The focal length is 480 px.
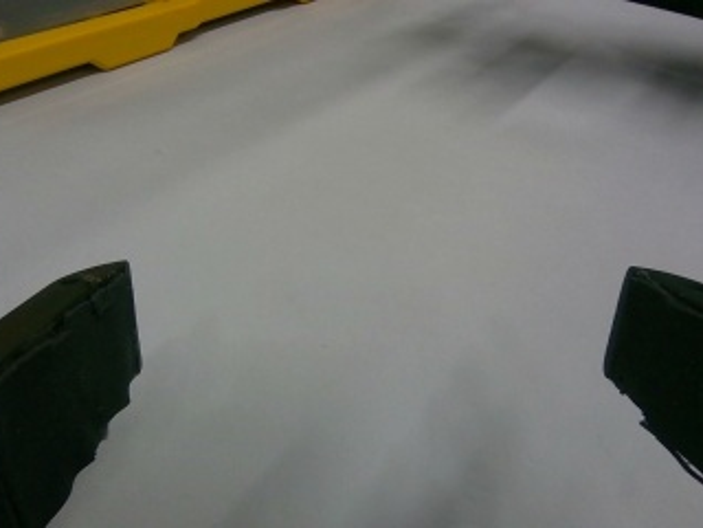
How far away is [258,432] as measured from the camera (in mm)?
136

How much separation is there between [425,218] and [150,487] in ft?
0.48

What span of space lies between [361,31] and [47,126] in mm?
235

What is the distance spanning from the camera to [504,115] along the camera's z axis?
0.961 feet

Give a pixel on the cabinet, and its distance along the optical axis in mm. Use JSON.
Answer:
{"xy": [84, 34], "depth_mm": 255}

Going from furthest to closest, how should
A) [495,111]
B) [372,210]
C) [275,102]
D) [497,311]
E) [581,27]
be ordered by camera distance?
[581,27], [495,111], [275,102], [372,210], [497,311]

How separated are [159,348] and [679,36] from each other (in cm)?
51.2

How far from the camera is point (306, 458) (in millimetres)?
132

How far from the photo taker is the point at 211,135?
24.1 cm

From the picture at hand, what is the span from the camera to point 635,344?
8.4cm

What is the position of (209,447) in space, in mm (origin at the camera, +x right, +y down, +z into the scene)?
(-40, 51, 131)

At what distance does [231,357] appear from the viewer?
0.497ft

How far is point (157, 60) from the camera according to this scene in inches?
11.55

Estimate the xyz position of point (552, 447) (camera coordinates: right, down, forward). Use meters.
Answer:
(0.060, 0.055, 0.145)

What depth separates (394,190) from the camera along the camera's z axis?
0.23m

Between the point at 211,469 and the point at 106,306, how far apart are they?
7.0 centimetres

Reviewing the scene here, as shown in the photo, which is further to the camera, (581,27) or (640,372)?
(581,27)

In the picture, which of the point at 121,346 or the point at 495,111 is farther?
the point at 495,111
